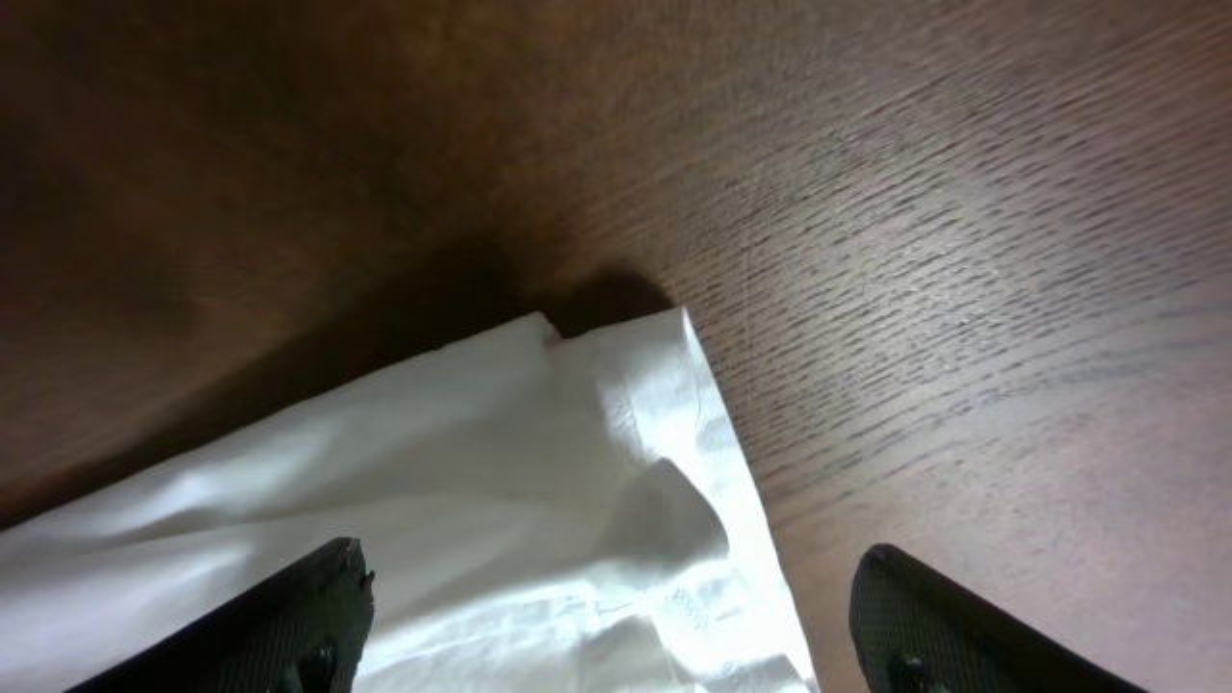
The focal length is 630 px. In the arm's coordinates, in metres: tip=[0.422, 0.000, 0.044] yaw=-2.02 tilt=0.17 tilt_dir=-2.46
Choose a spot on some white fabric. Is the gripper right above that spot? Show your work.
White fabric: at (524, 462)
Spot straight below the gripper: (579, 405)
Error right in the picture: about -0.013 m
Error up in the picture: about -0.015 m
Picture right, in the arm's axes = (cos(yaw), sin(yaw)) = (cos(-2.02), sin(-2.02)) = (-0.434, -0.901)
Picture up, in the arm's axes = (-sin(yaw), cos(yaw)) = (0.901, -0.434)
Move = error right * picture right + error up * picture up = -0.013 * (-0.434, -0.901) + (-0.015) * (0.901, -0.434) = (-0.008, 0.018) m
New position = tip + move = (0.422, 0.000) + (-0.008, 0.018) = (0.414, 0.018) m
Distance to move = sqrt((-0.008)^2 + 0.018^2) = 0.01970 m
Lined up (within 0.02 m)? 0.01970 < 0.02, so yes
